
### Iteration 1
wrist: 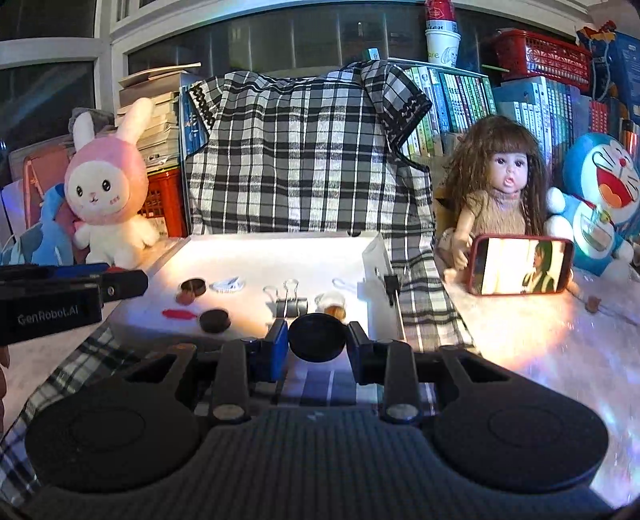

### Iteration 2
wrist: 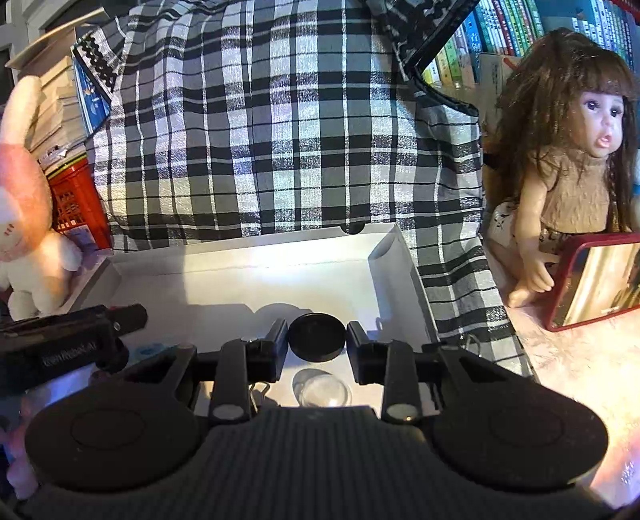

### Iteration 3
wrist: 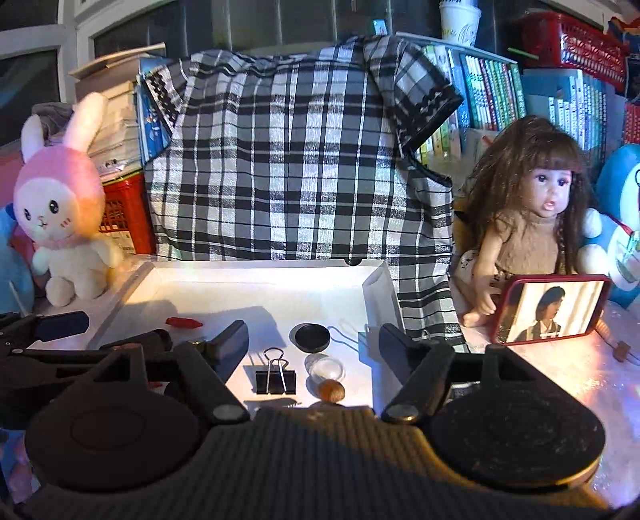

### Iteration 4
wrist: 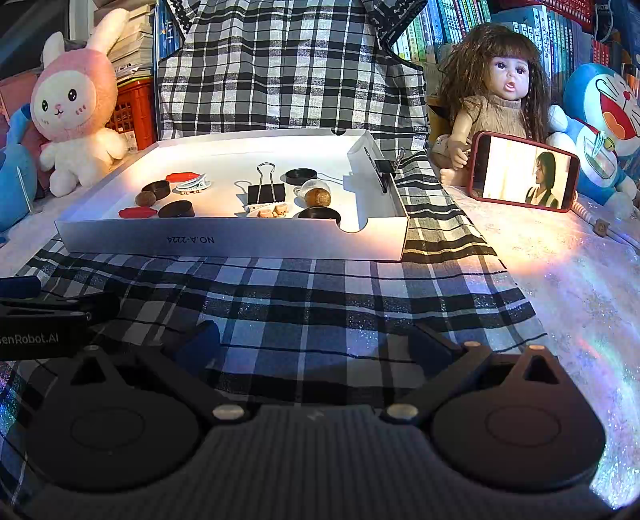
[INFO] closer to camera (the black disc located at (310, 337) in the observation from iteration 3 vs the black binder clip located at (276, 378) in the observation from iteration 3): The black binder clip
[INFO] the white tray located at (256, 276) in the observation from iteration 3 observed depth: 0.354 meters
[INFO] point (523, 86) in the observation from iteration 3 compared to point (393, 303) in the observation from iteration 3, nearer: Point (393, 303) in the observation from iteration 3
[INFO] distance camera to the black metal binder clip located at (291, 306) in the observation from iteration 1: 0.316 meters
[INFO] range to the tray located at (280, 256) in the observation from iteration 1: 0.437 meters
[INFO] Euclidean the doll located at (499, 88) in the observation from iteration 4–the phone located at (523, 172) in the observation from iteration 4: 0.114 meters
